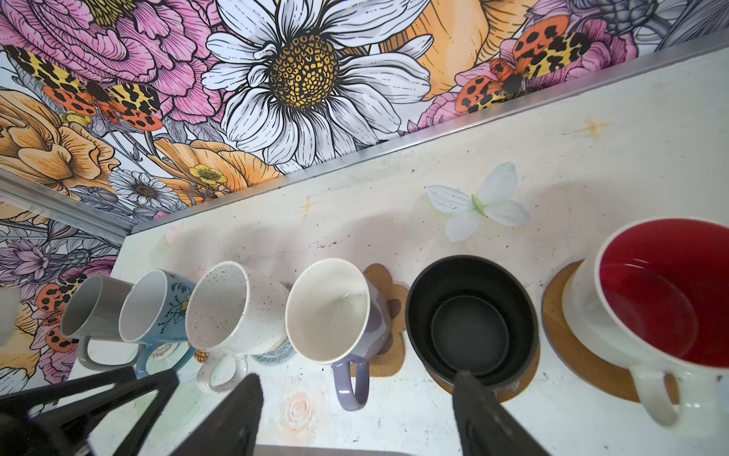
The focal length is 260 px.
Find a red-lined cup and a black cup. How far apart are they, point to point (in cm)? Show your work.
Red-lined cup: pixel (646, 295), depth ≈ 20.6 cm
Black cup: pixel (469, 309), depth ≈ 25.3 cm
Offset across the image ≈ 12.5 cm
Depth offset = 25.3 - 20.6 = 4.7 cm
Distance = √(offset across the image² + depth offset²) = √(12.5² + 4.7²) = 13.4 cm
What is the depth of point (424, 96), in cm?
36.2
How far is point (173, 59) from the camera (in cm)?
31.7
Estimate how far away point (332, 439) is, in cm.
27.3
